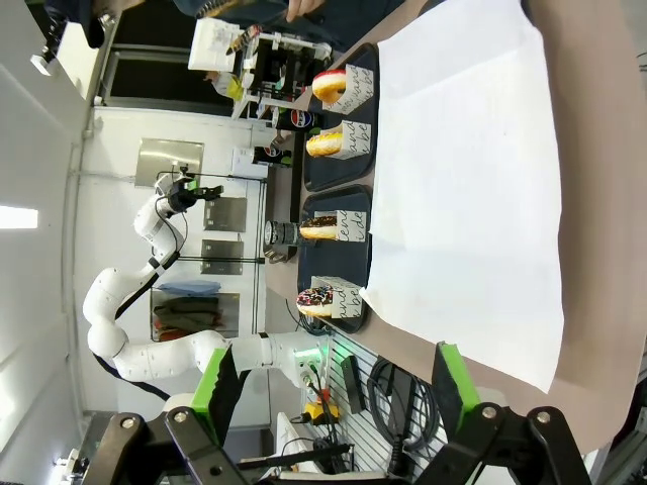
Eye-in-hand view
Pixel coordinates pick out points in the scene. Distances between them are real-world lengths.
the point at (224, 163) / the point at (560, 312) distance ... 353.6 centimeters
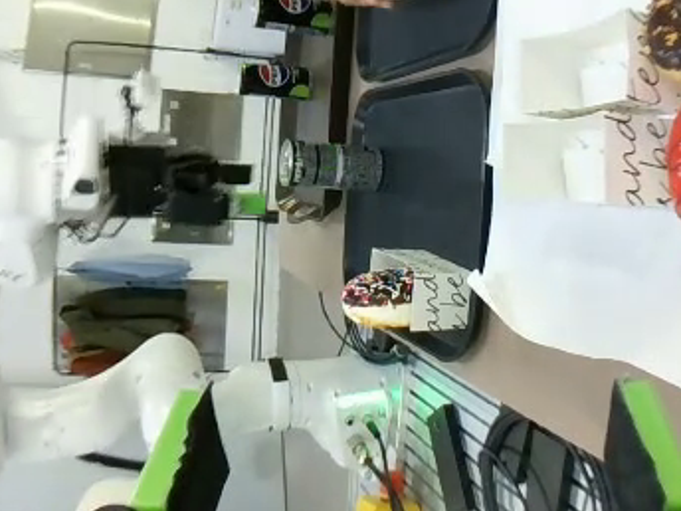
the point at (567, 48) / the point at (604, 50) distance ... 3.4 centimeters
